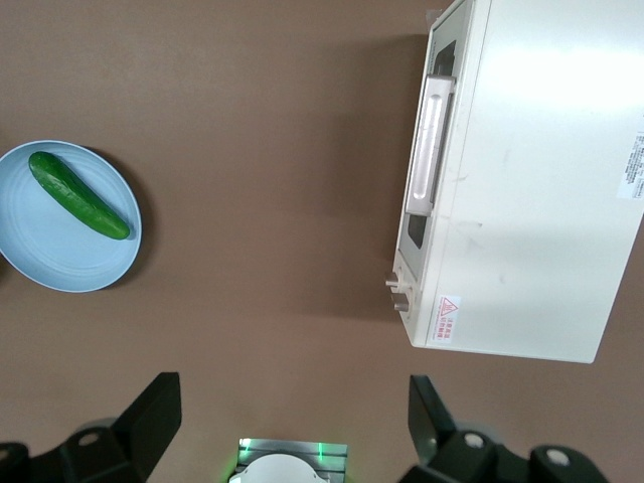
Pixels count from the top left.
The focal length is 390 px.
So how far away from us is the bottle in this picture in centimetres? I can't answer that: there isn't a bottle in the photo.
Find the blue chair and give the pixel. I can't spot any blue chair.
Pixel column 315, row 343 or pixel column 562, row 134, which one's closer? pixel column 562, row 134
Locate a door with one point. column 421, row 215
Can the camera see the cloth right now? no
